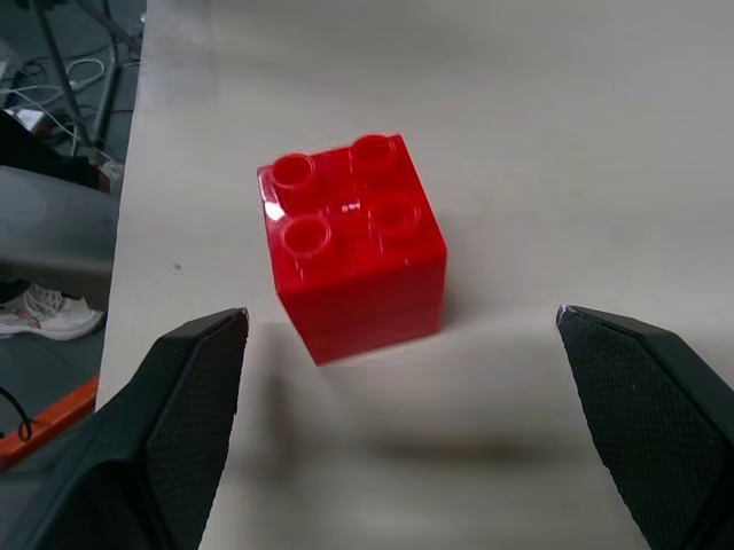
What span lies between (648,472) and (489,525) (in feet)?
0.097

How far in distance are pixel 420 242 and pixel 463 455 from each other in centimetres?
4.6

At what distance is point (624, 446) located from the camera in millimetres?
79

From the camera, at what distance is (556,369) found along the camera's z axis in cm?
9.9

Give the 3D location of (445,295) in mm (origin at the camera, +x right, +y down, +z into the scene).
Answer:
(22, 5, 114)

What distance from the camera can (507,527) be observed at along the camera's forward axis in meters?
0.084

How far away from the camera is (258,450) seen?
99 mm

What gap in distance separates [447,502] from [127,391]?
0.208 feet

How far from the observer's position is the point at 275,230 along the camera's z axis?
3.46 inches

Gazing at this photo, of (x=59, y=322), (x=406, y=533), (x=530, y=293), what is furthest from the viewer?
(x=59, y=322)

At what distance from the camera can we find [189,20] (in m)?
0.194

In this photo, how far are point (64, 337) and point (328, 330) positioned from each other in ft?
3.371

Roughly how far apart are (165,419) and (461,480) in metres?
0.060

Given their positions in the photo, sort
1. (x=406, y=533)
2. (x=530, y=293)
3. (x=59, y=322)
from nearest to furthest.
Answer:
(x=406, y=533)
(x=530, y=293)
(x=59, y=322)

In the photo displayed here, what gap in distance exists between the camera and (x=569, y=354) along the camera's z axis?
0.094 meters

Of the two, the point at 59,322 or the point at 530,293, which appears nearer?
the point at 530,293

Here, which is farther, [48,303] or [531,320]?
[48,303]

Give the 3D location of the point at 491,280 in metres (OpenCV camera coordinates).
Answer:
(0.033, 0.002, 0.115)

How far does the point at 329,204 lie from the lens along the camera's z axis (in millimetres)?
90

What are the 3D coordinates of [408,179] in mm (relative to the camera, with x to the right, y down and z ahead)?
(10, -19, 90)

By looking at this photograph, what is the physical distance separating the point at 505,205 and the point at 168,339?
0.308 ft

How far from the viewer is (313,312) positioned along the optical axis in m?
0.088

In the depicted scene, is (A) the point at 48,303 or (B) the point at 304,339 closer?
(B) the point at 304,339
